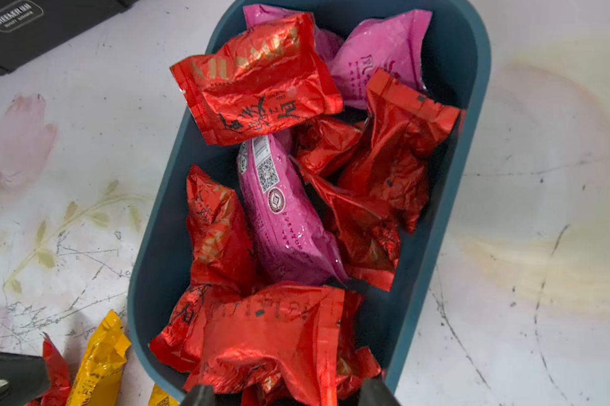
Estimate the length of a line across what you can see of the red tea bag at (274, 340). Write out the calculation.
True span ≈ 7.0 cm
Edges: (204, 330), (337, 350)
Span in the image = √((337 - 204)² + (350 - 330)²) = 134 px
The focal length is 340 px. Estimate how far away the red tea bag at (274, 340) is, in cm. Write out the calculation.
Distance = focal length · true span / span in the image = 340 · 7.0 / 134 = 17.8 cm
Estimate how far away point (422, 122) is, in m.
0.192
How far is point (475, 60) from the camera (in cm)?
16.6
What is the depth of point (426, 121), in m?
0.192
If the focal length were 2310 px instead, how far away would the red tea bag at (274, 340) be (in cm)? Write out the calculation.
Distance = focal length · true span / span in the image = 2310 · 7.0 / 134 = 120.7 cm
